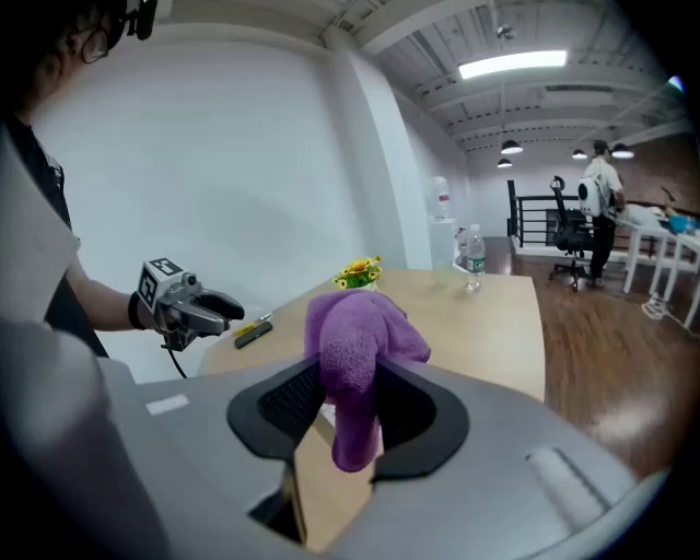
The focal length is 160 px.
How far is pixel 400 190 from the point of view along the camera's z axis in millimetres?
1141

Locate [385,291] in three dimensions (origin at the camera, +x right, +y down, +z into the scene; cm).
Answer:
(15.1, 6.2, 71.1)

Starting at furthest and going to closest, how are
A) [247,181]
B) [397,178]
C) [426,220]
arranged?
[426,220] > [397,178] > [247,181]

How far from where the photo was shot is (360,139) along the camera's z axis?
104.9 cm

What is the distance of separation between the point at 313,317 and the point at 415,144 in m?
3.052

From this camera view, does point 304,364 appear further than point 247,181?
No

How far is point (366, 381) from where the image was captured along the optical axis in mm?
86

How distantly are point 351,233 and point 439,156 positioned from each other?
3.016 metres

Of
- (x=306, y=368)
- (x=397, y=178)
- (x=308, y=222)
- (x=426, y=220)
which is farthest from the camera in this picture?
(x=426, y=220)

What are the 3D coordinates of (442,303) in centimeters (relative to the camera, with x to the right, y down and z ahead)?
(31.3, 8.9, 52.0)

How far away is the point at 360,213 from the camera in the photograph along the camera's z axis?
4.036 ft

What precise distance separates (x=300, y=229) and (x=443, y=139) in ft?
13.726

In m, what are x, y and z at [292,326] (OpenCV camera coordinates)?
(-0.238, 0.200, 0.636)

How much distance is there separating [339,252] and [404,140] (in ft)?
3.849

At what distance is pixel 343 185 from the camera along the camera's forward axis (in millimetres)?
1105

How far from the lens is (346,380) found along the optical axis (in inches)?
3.25

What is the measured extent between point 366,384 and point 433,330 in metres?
0.412

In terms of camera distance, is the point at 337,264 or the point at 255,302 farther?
the point at 337,264

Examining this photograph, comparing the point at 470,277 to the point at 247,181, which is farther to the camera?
the point at 247,181

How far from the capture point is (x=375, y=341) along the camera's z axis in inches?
3.97

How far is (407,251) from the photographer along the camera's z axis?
4.067ft

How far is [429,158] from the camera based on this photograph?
7.654 feet

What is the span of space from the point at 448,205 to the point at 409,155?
71.1 centimetres
